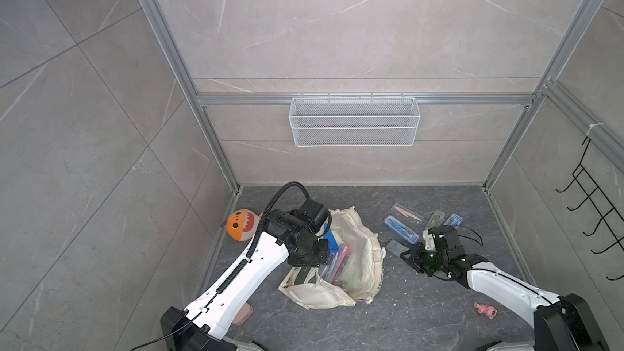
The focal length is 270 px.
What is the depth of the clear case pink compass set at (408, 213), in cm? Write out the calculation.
Edge pixels: (392, 205), (423, 221)
Actual size ≈ 14.3 cm
Size in the image = sqrt((423 - 392)^2 + (221 - 205)^2) = 35 px
Depth = focal length * actual size / size in the image = 270 * 14.3 / 35 = 110.3 cm
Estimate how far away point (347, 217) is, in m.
0.835
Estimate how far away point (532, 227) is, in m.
0.990
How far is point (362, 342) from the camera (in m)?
0.811
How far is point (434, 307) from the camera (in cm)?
87.9
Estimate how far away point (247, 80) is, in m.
0.898
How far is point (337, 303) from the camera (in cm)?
75.0
